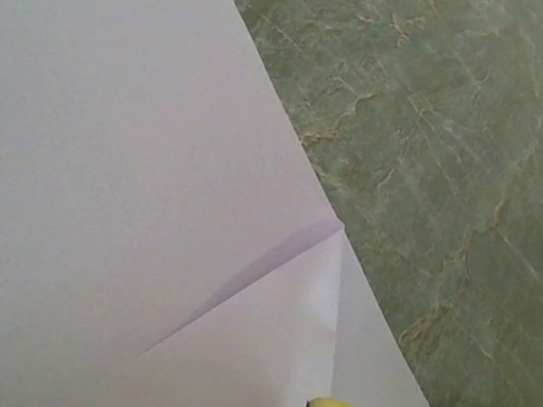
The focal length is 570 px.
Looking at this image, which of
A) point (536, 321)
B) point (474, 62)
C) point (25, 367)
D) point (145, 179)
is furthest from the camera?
point (474, 62)

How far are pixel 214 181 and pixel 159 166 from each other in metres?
0.012

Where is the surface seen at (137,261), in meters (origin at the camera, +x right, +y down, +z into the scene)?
(-0.023, 0.010, 0.102)

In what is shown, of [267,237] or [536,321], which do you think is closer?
[267,237]

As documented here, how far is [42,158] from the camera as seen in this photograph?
0.326 ft

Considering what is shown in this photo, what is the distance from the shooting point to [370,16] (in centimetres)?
18.0

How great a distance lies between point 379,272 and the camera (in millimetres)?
138

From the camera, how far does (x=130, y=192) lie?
0.106m

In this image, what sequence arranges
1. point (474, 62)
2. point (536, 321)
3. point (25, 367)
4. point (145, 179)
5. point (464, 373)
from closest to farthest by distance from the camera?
point (25, 367) < point (145, 179) < point (464, 373) < point (536, 321) < point (474, 62)

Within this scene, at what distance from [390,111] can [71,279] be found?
10.7cm

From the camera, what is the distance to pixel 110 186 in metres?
0.105

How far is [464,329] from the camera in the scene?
14.9 cm

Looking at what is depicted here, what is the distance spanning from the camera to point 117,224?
0.336 ft

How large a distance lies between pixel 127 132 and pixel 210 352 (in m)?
0.045

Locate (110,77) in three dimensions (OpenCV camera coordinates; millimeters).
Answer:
(-31, -24, 113)

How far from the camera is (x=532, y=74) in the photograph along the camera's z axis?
0.244 meters

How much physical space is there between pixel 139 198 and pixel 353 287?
0.053 metres

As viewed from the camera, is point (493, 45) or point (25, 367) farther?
point (493, 45)

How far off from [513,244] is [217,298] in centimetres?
11.4

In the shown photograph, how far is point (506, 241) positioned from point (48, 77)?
0.463 ft

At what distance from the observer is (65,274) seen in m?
0.094

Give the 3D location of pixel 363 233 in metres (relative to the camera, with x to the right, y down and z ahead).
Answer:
(0.023, 0.007, 0.139)

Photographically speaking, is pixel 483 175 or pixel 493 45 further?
pixel 493 45
